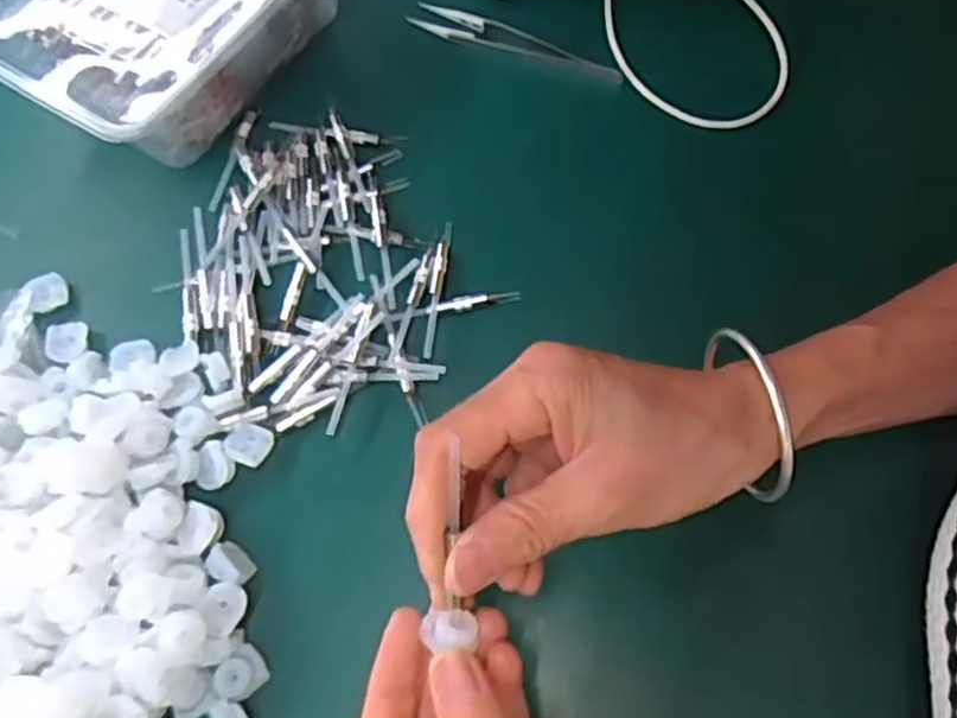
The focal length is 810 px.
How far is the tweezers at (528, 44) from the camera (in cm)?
45.3
